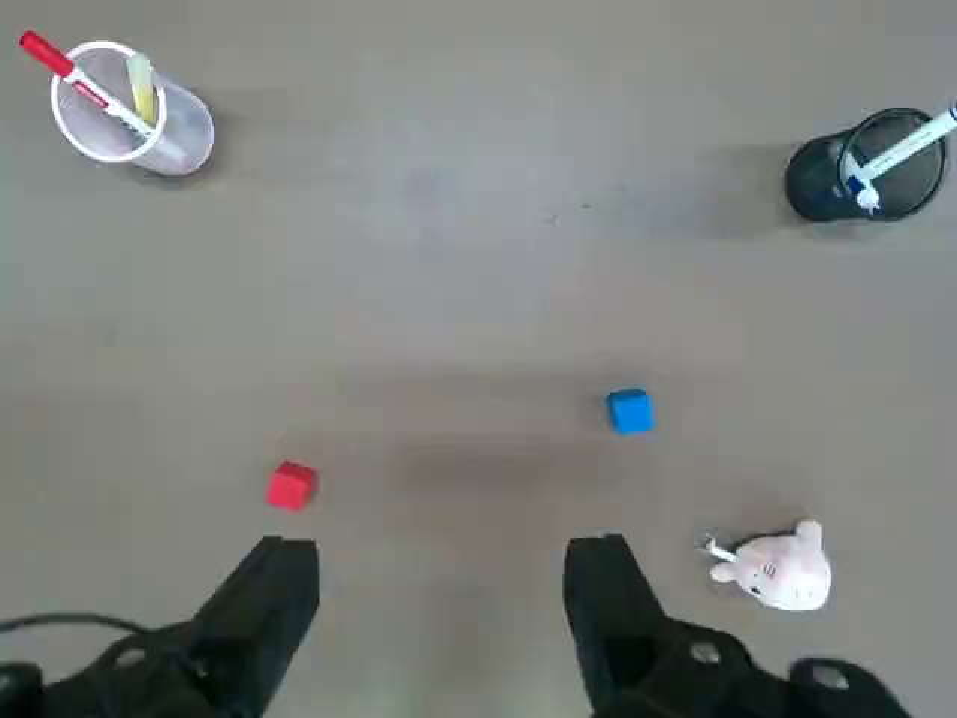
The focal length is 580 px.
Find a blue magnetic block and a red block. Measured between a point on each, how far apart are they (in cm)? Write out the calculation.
Blue magnetic block: at (630, 404), depth ≈ 57.0 cm
Red block: at (293, 482), depth ≈ 57.5 cm
Difference in the image plane ≈ 34.2 cm
Depth difference = 57.5 − 57.0 = 0.5 cm
Distance = √(difference in the image plane² + depth difference²) = √(34.2² + 0.5²) = 34.2 cm
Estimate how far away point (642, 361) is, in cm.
59.5
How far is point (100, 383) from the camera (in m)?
0.592
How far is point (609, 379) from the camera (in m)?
0.598
